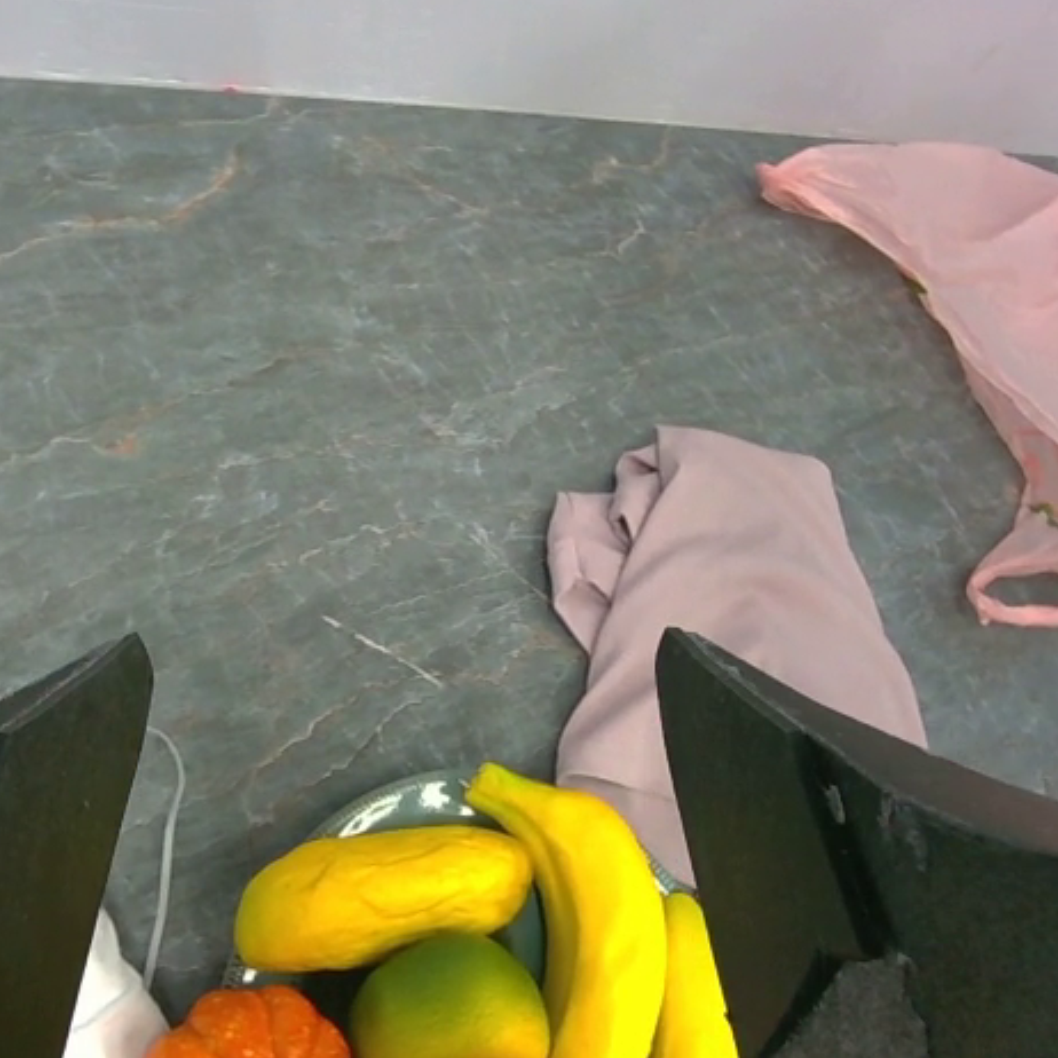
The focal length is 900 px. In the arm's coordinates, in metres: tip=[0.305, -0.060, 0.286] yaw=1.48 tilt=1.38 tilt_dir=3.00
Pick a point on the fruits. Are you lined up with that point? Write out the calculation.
Fruits: at (388, 896)
Where the gripper would land if lowered straight down: (279, 866)
Gap right in the image ≈ 0.041 m
Gap up in the image ≈ -0.010 m
Image right, in the arm's axes = (cos(yaw), sin(yaw)) = (cos(1.48), sin(1.48)) = (0.091, 0.996)
Image up, in the arm's axes = (-sin(yaw), cos(yaw)) = (-0.996, 0.091)
Move = gap right × image right + gap up × image up = 0.041 × (0.091, 0.996) + (-0.010) × (-0.996, 0.091) = (0.014, 0.040) m
Target = tip + move = (0.305, -0.060) + (0.014, 0.040) = (0.319, -0.020) m
Distance to move = √(0.014² + 0.040²) = 0.042 m
Lined up (within 0.02 m)? 0.042 ≥ 0.02, so no
